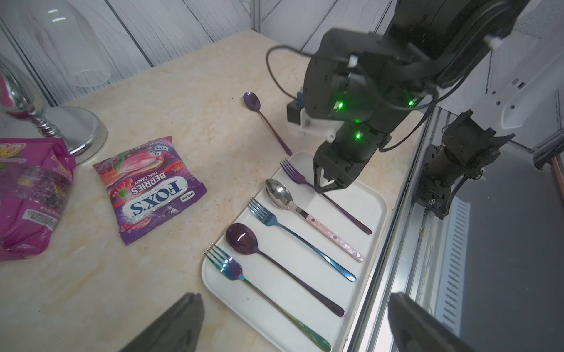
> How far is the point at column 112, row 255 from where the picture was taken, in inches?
The camera is 11 in from the point at column 112, row 255.
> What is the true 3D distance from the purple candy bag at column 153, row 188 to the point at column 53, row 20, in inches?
Looks like 9 in.
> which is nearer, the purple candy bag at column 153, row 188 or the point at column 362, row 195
The purple candy bag at column 153, row 188 is nearer the lens.
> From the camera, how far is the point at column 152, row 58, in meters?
0.53 m from the camera.
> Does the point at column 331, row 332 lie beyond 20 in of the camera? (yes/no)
no
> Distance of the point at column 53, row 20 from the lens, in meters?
Roughly 0.26 m from the viewpoint.
